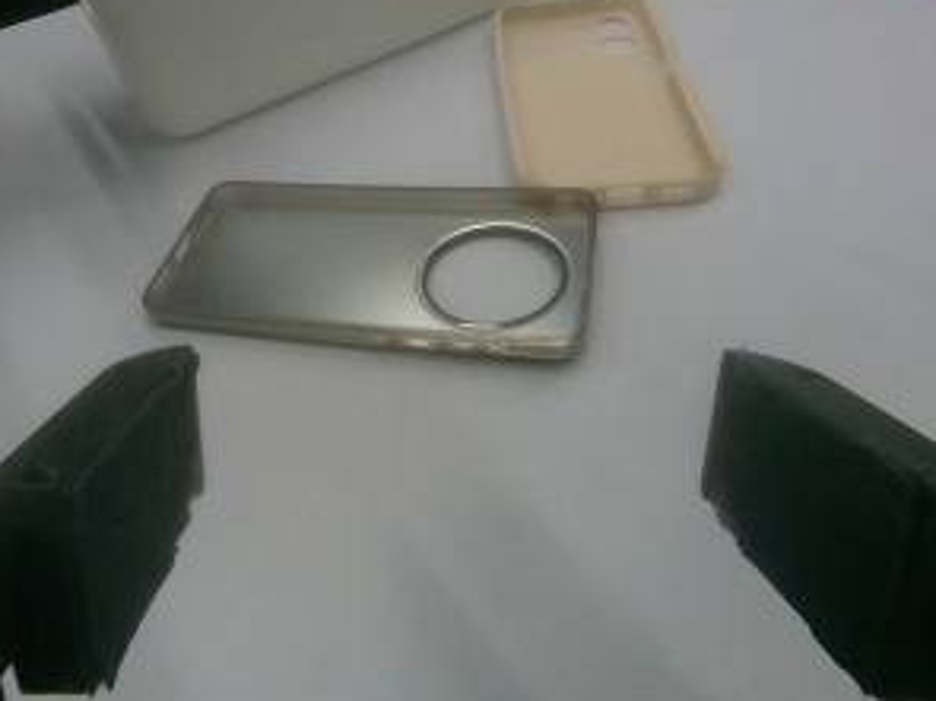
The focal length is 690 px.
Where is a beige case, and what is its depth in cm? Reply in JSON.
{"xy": [607, 125], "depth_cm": 30.9}
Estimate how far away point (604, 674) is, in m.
0.168
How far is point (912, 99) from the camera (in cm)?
29.4
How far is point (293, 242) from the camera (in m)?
0.286
